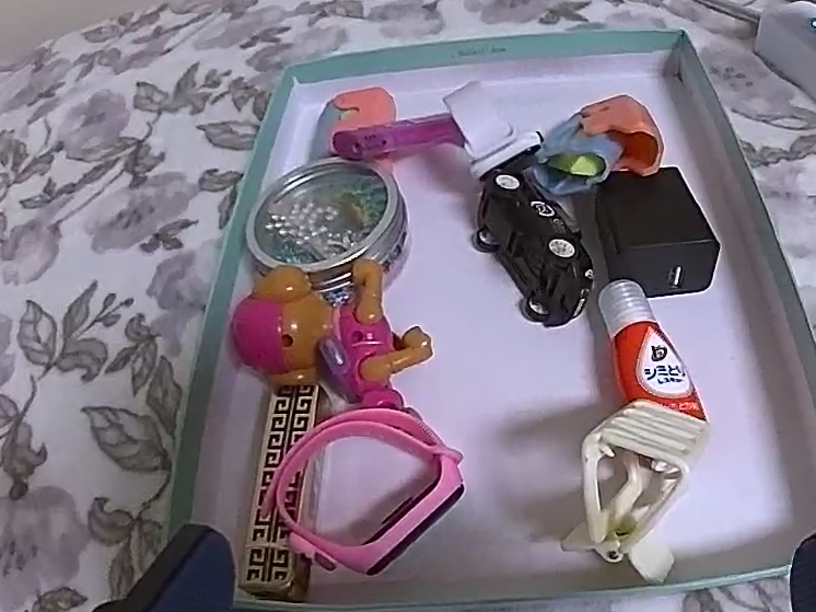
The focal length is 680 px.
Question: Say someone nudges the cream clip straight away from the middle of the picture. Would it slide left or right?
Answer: Right

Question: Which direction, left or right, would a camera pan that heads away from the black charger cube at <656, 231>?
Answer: Left

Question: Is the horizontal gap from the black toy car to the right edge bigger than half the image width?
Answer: No

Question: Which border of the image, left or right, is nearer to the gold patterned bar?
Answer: Left

